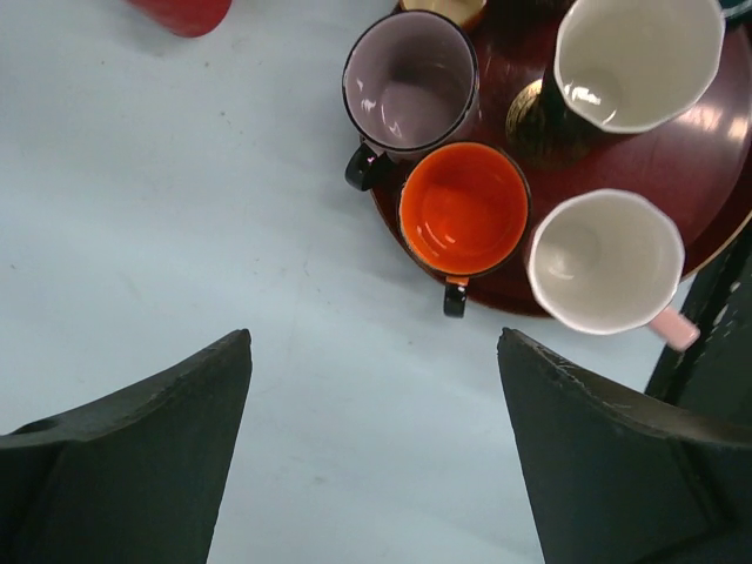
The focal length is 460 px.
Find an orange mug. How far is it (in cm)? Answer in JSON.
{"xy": [465, 194], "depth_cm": 37.6}
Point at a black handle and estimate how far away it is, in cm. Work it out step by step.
Location: (367, 169)
Edges: (350, 185), (377, 155)
Size in the image = sqrt((377 - 350)**2 + (185 - 155)**2) = 40 px
Physical size ~ 2.8 cm
Distance = focal length * physical size / size in the image = 460 * 2.8 / 40 = 32.2 cm
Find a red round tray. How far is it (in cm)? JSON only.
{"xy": [690, 165], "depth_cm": 34.3}
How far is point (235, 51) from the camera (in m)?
0.414
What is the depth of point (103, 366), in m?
0.493
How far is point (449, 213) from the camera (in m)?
0.381
